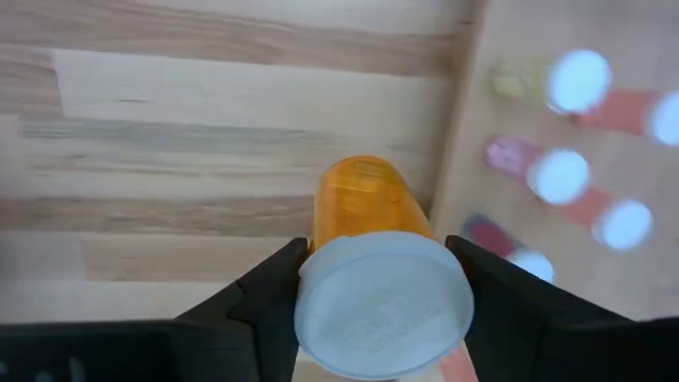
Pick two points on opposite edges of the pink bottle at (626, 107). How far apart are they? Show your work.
Physical span ~ 2.2 cm
Edge pixels: (625, 132), (627, 90)
Span in the image = sqrt((627 - 625)**2 + (132 - 90)**2) = 42 px
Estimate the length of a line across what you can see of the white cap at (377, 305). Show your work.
Physical span ~ 4.3 cm
Edge pixels: (296, 305), (472, 305)
Span in the image = 472 - 296 = 176 px
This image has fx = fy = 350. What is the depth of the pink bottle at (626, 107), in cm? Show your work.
Distance = focal length * physical span / span in the image = 350 * 2.2 / 42 = 18.3 cm
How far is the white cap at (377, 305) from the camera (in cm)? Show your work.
Distance = focal length * physical span / span in the image = 350 * 4.3 / 176 = 8.6 cm
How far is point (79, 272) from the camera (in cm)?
27.3
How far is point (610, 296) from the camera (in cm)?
27.7
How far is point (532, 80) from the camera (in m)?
0.183
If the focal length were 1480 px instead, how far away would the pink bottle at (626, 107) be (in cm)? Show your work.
Distance = focal length * physical span / span in the image = 1480 * 2.2 / 42 = 77.5 cm
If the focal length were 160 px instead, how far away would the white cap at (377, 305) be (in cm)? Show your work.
Distance = focal length * physical span / span in the image = 160 * 4.3 / 176 = 3.9 cm
